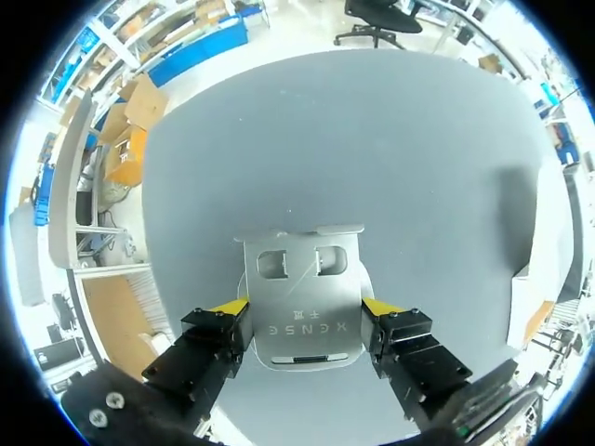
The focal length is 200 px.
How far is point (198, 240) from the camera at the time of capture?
8.30 inches

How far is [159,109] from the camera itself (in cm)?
101.3

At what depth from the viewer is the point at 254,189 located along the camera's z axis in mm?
211

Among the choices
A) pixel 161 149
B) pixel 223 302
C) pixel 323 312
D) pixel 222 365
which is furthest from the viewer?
pixel 161 149

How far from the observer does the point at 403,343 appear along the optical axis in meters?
0.064

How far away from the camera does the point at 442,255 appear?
19.5 cm

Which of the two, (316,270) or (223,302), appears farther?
(223,302)

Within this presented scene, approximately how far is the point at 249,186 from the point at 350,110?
0.526 ft

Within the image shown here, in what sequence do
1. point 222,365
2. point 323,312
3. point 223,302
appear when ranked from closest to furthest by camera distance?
point 222,365 < point 323,312 < point 223,302

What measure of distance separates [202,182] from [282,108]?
0.459 feet

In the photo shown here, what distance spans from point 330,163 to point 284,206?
0.229 feet

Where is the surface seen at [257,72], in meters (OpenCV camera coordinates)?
(-0.077, -0.247, 0.227)

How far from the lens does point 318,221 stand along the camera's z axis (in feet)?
0.672

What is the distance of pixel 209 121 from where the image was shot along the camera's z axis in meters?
0.223

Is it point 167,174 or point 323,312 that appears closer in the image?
point 323,312

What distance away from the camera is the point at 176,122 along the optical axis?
0.749 feet

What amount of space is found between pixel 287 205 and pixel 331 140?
3.65 inches

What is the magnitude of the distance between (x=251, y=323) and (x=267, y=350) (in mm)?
20

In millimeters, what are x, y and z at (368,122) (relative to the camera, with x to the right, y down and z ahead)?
(78, -136, 211)

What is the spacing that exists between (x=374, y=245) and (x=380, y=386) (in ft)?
0.645

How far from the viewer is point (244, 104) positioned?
22.2 cm

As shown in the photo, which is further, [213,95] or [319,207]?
[213,95]

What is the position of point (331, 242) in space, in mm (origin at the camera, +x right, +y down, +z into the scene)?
(14, 7, 106)
